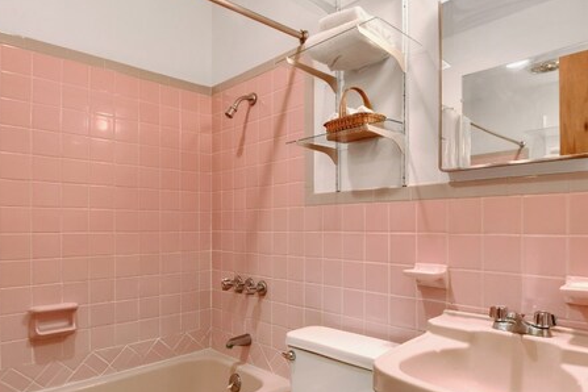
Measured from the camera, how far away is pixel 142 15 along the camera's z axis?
2132 mm

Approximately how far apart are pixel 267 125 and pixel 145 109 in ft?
2.16

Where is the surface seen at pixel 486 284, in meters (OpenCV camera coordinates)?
(0.58, 0.27, 1.13)

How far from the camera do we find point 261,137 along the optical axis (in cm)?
198

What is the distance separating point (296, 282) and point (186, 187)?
89cm

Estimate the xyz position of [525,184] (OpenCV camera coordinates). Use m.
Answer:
(0.67, -0.03, 1.08)

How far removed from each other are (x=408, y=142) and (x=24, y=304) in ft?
5.61

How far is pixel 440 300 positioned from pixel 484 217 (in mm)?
306

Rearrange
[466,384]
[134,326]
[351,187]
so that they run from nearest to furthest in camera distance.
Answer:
[466,384] → [351,187] → [134,326]

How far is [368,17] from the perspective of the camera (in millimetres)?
1406

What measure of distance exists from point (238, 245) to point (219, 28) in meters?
1.26

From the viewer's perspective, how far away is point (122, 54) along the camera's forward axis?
2047 mm

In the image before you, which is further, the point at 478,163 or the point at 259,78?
the point at 259,78

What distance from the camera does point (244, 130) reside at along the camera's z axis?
2091 mm

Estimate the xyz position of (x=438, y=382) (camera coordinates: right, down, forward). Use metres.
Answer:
(0.41, 0.53, 1.03)

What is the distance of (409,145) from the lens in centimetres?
137

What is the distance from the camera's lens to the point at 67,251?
181 centimetres

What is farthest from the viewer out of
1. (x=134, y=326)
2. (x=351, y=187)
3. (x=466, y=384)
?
(x=134, y=326)

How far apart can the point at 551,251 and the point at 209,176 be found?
5.84ft

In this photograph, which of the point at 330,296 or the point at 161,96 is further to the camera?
the point at 161,96

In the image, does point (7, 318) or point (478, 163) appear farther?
point (7, 318)

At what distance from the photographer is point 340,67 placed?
1593mm

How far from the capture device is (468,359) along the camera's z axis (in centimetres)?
104
